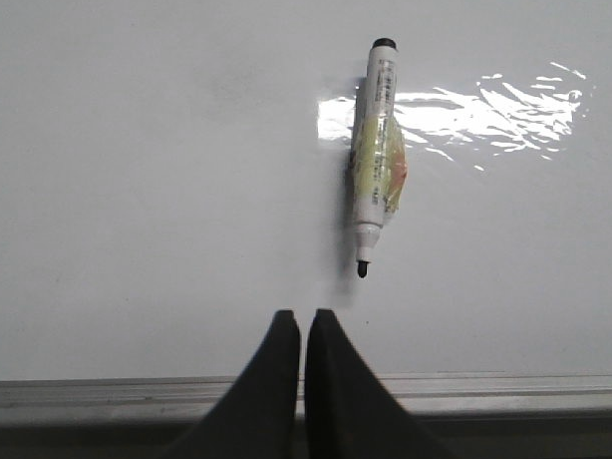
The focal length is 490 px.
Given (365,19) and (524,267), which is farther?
(365,19)

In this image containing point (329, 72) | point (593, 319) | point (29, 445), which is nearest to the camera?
point (29, 445)

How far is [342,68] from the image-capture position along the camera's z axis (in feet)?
0.941

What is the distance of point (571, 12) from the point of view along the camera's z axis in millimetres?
303

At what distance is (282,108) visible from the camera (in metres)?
0.279

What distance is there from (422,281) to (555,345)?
73mm

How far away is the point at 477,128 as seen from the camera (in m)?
0.280

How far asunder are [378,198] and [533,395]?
0.396 feet

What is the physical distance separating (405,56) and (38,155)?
214 mm

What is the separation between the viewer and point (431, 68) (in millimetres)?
289

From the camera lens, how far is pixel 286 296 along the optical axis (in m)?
0.251

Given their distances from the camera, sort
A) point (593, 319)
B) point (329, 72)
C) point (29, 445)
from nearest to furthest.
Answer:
1. point (29, 445)
2. point (593, 319)
3. point (329, 72)

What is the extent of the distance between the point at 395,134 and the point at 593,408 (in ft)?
0.539

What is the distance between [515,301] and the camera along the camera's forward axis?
0.842 ft

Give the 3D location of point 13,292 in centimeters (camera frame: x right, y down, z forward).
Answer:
(-14.4, 3.1, 24.6)

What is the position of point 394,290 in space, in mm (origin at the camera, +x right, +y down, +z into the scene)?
(45, 31, 254)

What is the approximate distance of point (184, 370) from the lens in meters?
0.239

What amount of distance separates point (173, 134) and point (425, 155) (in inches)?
5.53

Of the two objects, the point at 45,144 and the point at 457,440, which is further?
the point at 45,144

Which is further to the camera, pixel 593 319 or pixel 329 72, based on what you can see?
pixel 329 72

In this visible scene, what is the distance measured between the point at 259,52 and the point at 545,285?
205mm

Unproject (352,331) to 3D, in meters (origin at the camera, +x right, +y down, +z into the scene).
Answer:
(0.023, 0.051, 0.248)

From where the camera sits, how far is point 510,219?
0.267 metres
